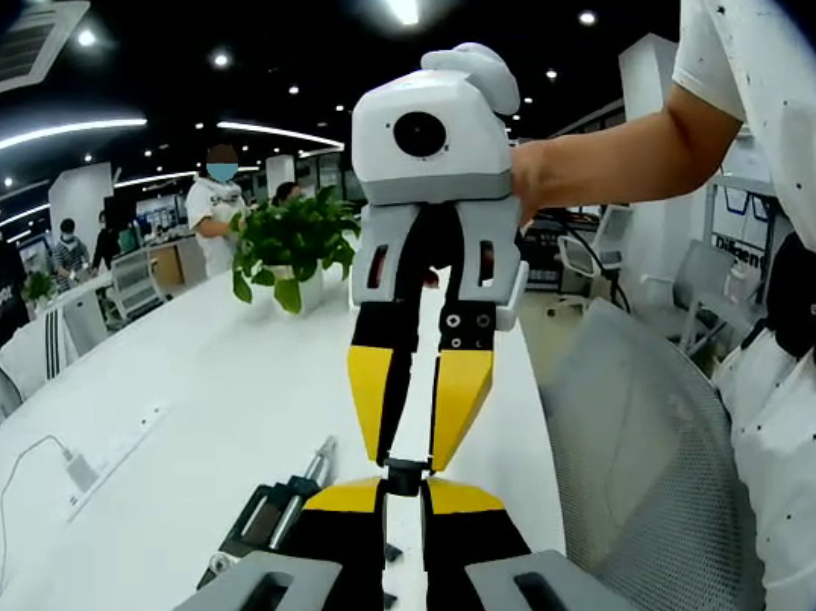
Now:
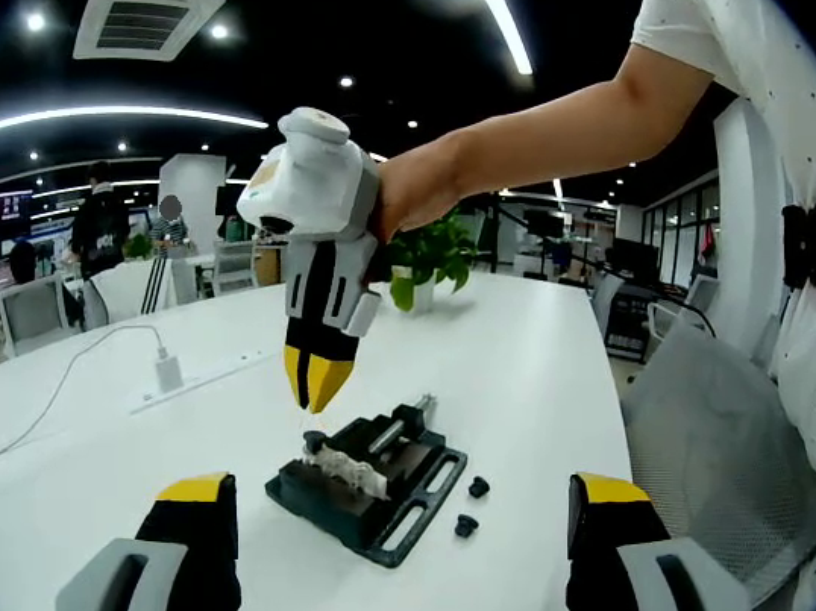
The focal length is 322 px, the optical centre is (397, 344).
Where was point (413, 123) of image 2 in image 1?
[294, 89]
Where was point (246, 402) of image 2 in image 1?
[155, 485]
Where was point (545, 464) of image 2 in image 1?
hidden
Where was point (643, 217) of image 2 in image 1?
hidden
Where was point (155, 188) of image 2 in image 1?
[47, 213]
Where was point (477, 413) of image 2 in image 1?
hidden
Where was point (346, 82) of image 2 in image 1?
[222, 60]
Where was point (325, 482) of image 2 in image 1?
hidden
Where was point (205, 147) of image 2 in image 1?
[88, 158]
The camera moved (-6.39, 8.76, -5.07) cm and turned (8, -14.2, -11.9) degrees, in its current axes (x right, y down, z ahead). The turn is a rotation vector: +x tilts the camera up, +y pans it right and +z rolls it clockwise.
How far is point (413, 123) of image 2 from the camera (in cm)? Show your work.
Match in image 1: (294, 89)
Lens distortion: too large to triangulate
Estimated depth ≈ 435.6 cm
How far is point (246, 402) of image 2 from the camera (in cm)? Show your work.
Match in image 1: (155, 485)
Lens distortion: too large to triangulate
Estimated depth ≈ 39.5 cm
